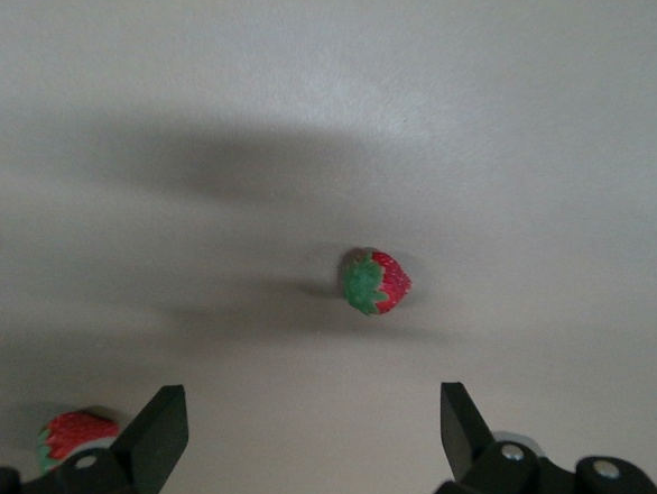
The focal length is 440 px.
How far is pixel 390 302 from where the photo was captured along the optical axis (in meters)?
0.225

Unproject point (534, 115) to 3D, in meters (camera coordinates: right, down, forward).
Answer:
(0.109, -0.070, 0.224)

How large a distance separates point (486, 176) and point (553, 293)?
0.081 m

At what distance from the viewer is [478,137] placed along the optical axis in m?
0.225

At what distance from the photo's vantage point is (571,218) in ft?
0.780

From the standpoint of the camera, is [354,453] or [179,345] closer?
[179,345]

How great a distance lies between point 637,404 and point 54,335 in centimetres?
34.7

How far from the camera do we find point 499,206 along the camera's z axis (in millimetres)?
234

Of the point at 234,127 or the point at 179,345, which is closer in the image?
the point at 234,127

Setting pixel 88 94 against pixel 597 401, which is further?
pixel 597 401

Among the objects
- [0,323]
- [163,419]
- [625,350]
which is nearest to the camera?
[163,419]

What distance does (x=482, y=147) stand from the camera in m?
0.226

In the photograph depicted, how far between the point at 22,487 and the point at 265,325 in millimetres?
139

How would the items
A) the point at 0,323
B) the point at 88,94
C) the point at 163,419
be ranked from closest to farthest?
the point at 163,419, the point at 88,94, the point at 0,323

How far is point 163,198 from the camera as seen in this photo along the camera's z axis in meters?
0.222

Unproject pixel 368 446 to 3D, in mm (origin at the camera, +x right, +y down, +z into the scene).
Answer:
(24, 120, 261)

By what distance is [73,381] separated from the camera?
243 mm

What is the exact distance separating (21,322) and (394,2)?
0.827 ft

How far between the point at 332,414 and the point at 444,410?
4.86 inches

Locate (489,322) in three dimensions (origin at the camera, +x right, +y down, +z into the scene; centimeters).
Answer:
(9.3, 4.4, 24.7)

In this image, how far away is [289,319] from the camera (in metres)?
0.241

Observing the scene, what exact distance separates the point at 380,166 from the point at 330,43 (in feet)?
0.214

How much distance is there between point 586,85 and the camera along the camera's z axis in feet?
0.727
